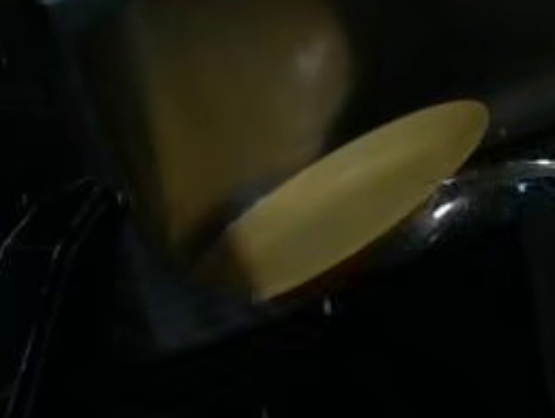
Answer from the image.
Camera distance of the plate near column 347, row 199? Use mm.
The depth is 551 millimeters.
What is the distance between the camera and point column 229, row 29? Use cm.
Looks like 55.0 centimeters.
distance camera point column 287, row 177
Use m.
The depth is 0.609 meters.
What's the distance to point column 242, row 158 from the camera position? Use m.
Somewhere near 0.585 meters.
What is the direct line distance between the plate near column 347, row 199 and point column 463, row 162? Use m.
It's about 0.099 meters.
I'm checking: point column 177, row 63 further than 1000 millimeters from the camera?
No.
